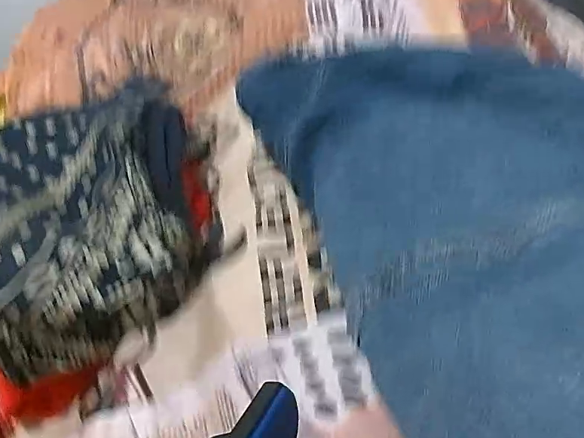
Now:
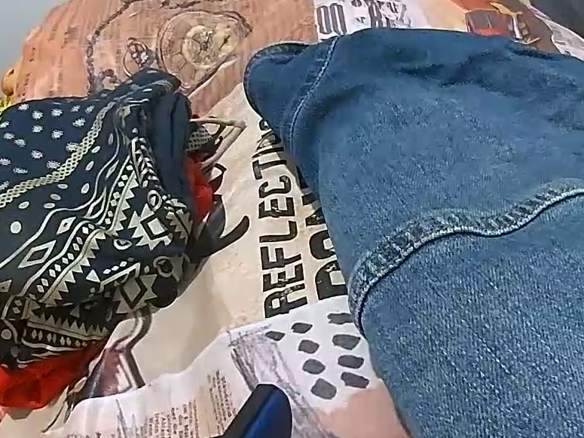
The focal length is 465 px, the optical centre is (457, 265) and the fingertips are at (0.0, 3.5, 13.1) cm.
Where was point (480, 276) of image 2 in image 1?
[472, 296]
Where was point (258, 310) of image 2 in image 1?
[259, 326]
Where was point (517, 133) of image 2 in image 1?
[508, 149]
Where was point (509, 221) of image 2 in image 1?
[500, 241]
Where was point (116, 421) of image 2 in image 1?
[129, 434]
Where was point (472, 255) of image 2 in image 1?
[464, 276]
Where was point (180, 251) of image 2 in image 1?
[181, 268]
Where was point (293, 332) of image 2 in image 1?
[294, 352]
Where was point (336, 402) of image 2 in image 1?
[337, 420]
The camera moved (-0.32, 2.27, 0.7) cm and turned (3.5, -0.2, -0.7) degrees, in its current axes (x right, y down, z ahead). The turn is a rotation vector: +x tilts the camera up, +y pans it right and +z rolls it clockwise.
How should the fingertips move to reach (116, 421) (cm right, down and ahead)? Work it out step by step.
In image 1: (129, 434)
Lens distortion: too large to triangulate
Depth by eye ≈ 19.4 cm
Right of the camera ≈ -18.8 cm
Down from the camera ≈ 8.6 cm
Offset = (right, down, depth) - fingertips = (-18.8, 8.6, 19.4) - (0.0, 3.5, 13.1) = (-18.8, 5.1, 6.3) cm
Would closing now pinch that exact spot? no
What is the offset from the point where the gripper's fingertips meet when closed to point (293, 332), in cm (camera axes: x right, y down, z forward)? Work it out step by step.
In image 1: (294, 352)
Lens distortion: small
With the camera's turn undone = (294, 352) rotated by (-3.5, 0.2, 0.7) degrees = (292, 380)
Disparity in y = 380 - 332 = 48 px
Pixels from centre = 380 - 265 = 115 px
Depth = (focal length × move down - pixels from centre × move ahead) / disparity = (465 × 2.27 - 115 × 0.7) / 48 = (1055.55 - 80.5) / 48 = 975.05 / 48 = 20.3 cm
Right of the camera ≈ -7.6 cm
Down from the camera ≈ 3.1 cm
Offset = (right, down, depth) - fingertips = (-7.6, 3.1, 20.3) - (0.0, 3.5, 13.1) = (-7.6, -0.4, 7.2) cm
Would closing now pinch that exact spot? no
